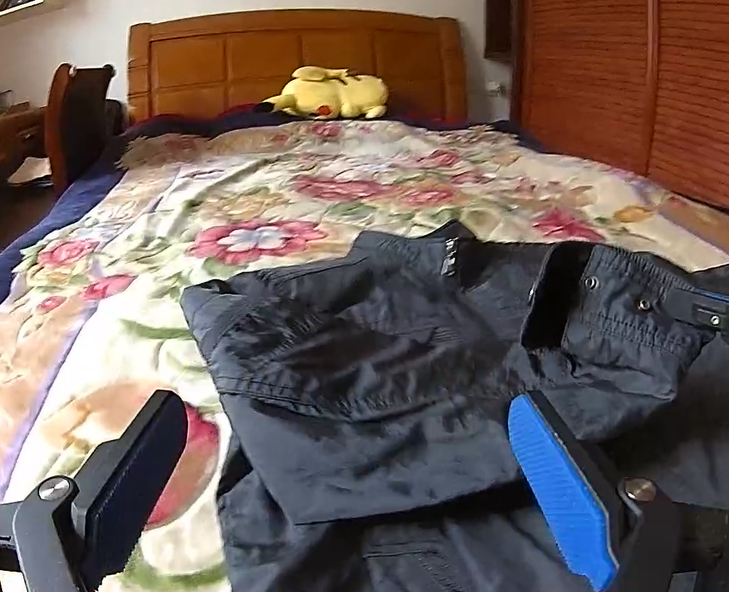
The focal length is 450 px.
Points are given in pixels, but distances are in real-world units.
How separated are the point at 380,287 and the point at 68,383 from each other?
0.330 metres

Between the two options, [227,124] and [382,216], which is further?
[227,124]

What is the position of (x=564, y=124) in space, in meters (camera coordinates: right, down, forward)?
(0.663, -0.556, 1.292)

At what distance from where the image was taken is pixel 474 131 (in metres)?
1.581

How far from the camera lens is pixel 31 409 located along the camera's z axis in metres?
0.297

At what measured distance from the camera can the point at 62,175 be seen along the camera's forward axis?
94.0 centimetres

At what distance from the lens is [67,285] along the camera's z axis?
49.8cm

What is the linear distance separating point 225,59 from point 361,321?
4.943ft

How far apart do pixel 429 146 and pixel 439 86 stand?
0.573 metres

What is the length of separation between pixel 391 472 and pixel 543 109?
151.2 cm

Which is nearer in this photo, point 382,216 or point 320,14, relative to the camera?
point 382,216

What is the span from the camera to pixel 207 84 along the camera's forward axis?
4.953 ft

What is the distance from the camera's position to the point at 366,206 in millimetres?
799

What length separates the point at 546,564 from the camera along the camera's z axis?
0.193 meters

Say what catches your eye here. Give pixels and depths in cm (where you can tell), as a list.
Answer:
- dark navy jacket (359,366)
- floral bedspread (242,198): 83.7 cm
- yellow plush toy (333,93): 147.9 cm
- wooden headboard (286,60): 154.8 cm

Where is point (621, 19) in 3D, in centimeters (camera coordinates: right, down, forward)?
(73.4, -76.4, 92.7)

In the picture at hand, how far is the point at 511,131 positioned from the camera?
1543 mm

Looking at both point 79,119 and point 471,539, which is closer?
point 471,539
